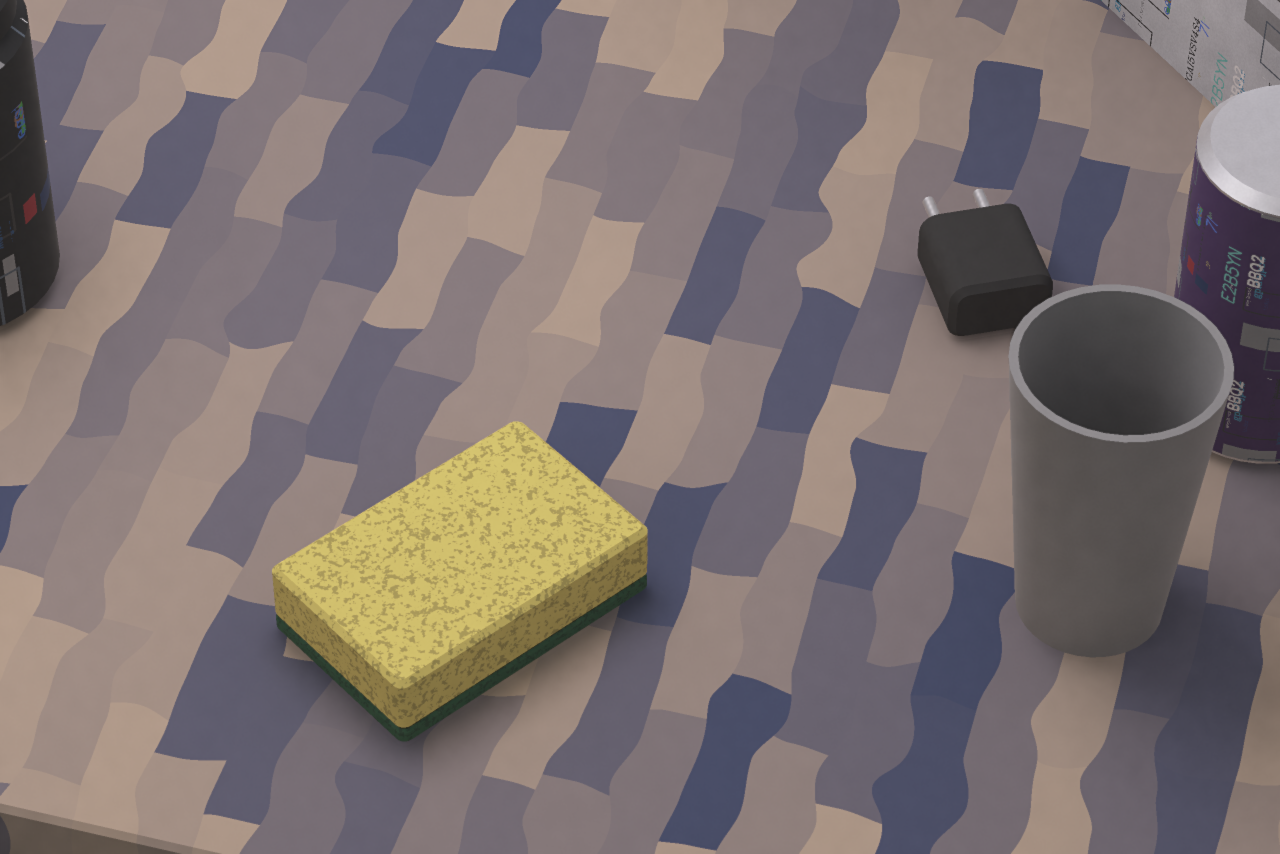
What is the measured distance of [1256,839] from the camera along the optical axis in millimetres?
1239

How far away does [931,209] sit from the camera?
142.2 cm

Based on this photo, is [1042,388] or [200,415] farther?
[200,415]

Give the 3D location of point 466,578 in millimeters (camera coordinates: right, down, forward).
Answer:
(-56, 49, 1274)

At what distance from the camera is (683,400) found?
1.37 m

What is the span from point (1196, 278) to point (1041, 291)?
0.286ft

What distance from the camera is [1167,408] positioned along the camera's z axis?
1.27 m

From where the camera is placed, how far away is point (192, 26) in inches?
59.58

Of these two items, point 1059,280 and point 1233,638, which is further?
point 1059,280

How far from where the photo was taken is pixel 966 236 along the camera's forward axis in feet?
4.58

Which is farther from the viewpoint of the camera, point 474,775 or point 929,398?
point 929,398

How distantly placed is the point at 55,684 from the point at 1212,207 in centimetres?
40.9

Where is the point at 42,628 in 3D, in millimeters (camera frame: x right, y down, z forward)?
(-197, 67, 1297)

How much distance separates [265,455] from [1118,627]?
0.30 metres

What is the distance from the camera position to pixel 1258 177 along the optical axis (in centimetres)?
127.5

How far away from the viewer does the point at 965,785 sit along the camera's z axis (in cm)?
125.3

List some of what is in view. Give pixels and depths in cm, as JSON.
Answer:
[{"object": "cup", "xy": [1104, 486], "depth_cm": 122.2}]

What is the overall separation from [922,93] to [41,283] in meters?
0.34
